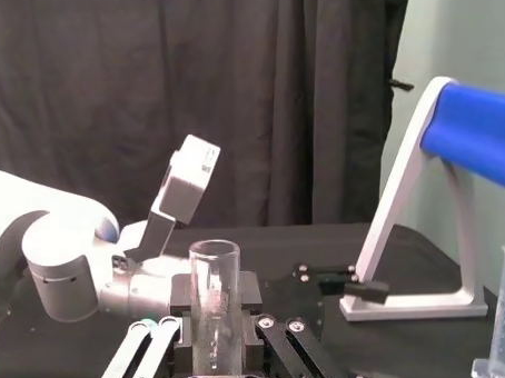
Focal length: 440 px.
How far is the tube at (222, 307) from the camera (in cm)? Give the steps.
True span ≈ 1.7 cm
Endpoints: (192, 308), (242, 307)
Span in pixels = √((242 - 192)² + (308 - 307)²) = 50 px
Depth = focal length × true span / span in pixels = 440 × 1.7 / 50 = 15.0 cm
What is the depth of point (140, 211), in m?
1.283
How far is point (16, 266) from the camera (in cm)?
40.0
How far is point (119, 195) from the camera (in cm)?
128.3
